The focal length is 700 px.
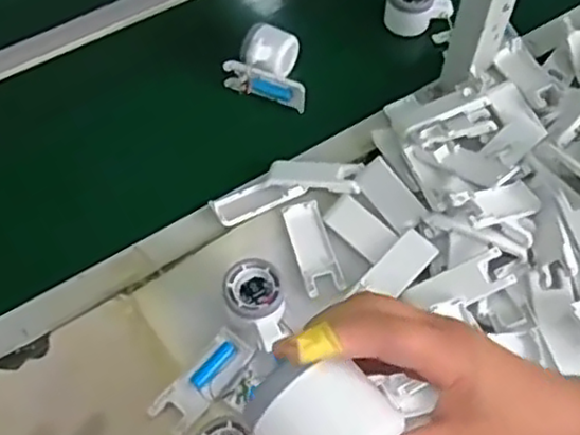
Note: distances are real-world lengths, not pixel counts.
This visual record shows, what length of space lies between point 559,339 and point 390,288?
15.9 cm

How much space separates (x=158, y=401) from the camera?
2.089 ft

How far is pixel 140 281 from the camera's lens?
70.1cm

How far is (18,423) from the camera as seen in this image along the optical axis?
2.053ft

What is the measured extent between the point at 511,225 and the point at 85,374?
42.9cm

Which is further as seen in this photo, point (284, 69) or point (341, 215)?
point (284, 69)

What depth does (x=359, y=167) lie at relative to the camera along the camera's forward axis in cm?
75.3

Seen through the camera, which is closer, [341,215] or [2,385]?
[2,385]

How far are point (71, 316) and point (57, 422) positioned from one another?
0.104 metres

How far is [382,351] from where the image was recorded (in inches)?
12.36

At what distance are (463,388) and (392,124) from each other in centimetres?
50.9

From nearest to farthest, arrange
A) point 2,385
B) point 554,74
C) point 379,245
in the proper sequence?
point 2,385, point 379,245, point 554,74

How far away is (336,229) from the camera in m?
0.730

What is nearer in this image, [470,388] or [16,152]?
[470,388]

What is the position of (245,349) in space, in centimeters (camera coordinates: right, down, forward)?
(-4.2, 12.3, 65.5)

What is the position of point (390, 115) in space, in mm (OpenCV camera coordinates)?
(115, -117, 806)

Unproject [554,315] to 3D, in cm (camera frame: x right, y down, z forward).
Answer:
(24.5, 9.1, 66.4)

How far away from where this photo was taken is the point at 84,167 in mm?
696

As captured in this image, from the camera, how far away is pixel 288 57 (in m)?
0.816

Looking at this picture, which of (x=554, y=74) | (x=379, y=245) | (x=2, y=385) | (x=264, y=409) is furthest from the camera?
(x=554, y=74)

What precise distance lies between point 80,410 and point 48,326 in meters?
0.093

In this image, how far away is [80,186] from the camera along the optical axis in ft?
2.256

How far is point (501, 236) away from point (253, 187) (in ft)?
0.838
